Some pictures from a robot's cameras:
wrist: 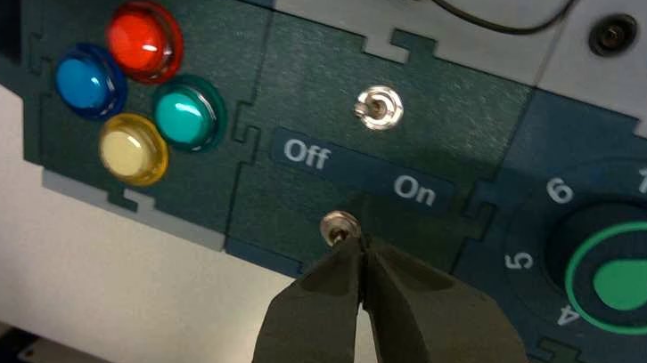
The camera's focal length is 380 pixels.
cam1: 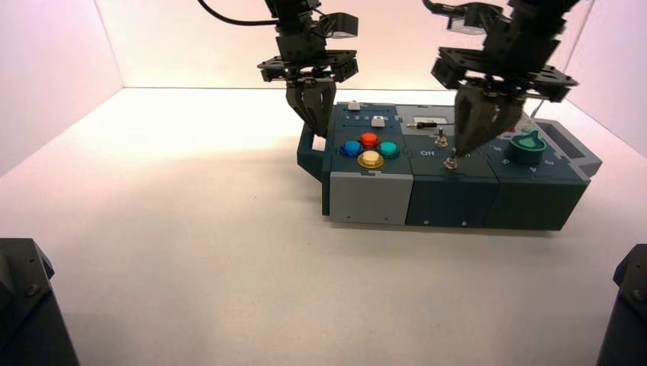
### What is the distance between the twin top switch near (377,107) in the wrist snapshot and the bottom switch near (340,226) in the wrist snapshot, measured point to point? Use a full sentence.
The twin top switch near (377,107) in the wrist snapshot and the bottom switch near (340,226) in the wrist snapshot are 0.052 metres apart.

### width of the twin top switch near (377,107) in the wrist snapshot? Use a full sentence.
From the image, the width of the twin top switch near (377,107) in the wrist snapshot is estimated at 0.017 metres.

